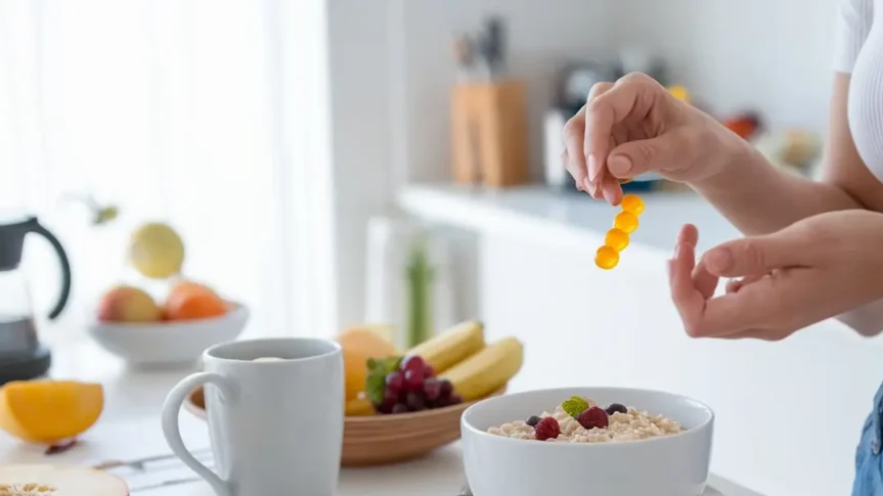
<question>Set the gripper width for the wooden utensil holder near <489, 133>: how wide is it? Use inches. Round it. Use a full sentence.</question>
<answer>The wooden utensil holder near <489, 133> measures 5 in across.</answer>
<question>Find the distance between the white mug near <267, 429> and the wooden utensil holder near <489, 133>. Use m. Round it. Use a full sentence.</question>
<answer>In the real scene, the white mug near <267, 429> and the wooden utensil holder near <489, 133> are separated by 1.71 m, point to point.</answer>
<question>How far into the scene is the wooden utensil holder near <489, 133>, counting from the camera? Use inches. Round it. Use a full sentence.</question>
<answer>The depth of the wooden utensil holder near <489, 133> is 110 in.</answer>
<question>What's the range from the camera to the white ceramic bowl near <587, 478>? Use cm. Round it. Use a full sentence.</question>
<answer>Seen from the camera, the white ceramic bowl near <587, 478> lies at a depth of 104 cm.</answer>
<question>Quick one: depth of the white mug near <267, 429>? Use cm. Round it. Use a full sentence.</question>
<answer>Seen from the camera, the white mug near <267, 429> lies at a depth of 114 cm.</answer>
